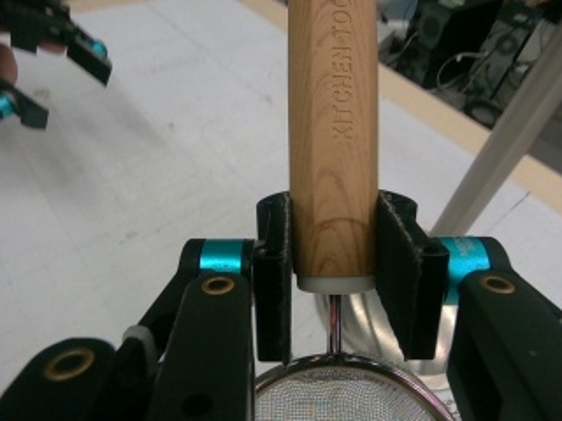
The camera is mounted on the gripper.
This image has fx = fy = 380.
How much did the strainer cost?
The photo can't tell me that.
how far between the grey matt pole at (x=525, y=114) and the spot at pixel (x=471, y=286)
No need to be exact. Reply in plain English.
~14 cm
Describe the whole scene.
A black gripper with turquoise parts is holding a wooden-handled mesh strainer over a white surface. Part of another black gripper shows at the upper left, and a grey pole slants across the right side. Dark, cluttered equipment and cables can be seen beyond the edge of the surface at the upper right.
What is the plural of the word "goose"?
Geese.
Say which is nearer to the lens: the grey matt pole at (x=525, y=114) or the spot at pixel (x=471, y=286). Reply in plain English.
The spot at pixel (x=471, y=286) is in front.
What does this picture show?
It shows a black robotic-style gripper holding a mesh strainer by its wooden handle above a white surface.
